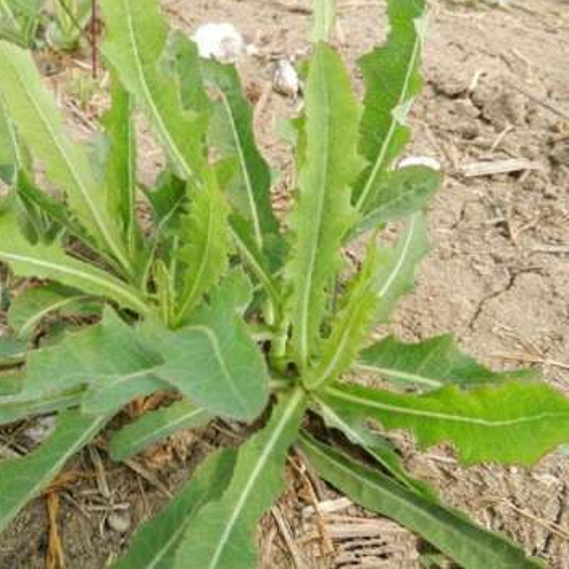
Give the true size of the broad green leaf at column 321, row 195 along its longest axis. (Unit: millimeters) -> Approx. 134 mm.
